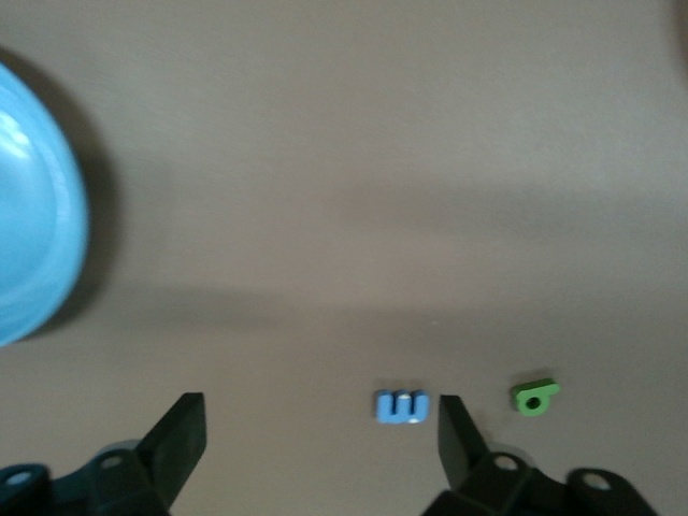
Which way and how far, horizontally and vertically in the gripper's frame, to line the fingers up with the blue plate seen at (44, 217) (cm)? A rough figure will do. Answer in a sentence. It's 18 centimetres to the left and 8 centimetres up in the gripper's frame.
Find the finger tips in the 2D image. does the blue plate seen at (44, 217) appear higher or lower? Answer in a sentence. In the 2D image, the blue plate seen at (44, 217) appears higher than the finger tips.
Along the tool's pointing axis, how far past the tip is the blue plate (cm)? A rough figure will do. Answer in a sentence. The fingertips would come level with the blue plate after a forward move of 11 centimetres.
